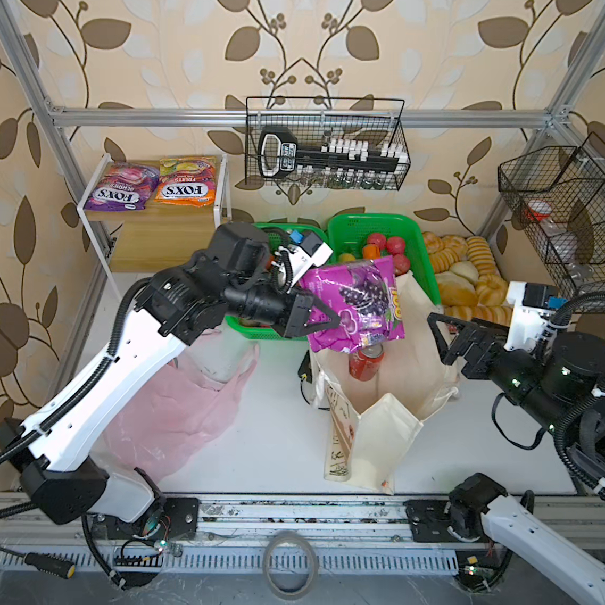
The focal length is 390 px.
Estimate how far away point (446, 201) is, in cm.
113.2
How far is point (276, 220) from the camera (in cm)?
118.4
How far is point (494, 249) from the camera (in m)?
1.182
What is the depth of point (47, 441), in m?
0.460
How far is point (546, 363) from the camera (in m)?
0.421
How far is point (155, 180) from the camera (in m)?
0.865
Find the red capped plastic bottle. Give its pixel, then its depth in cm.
(539, 210), 81.7 cm
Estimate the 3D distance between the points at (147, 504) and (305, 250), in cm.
47.9
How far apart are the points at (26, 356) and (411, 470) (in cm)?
87.5
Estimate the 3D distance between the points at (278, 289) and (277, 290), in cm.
0.1
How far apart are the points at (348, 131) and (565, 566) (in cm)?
88.3
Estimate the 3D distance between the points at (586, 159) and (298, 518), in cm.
92.5
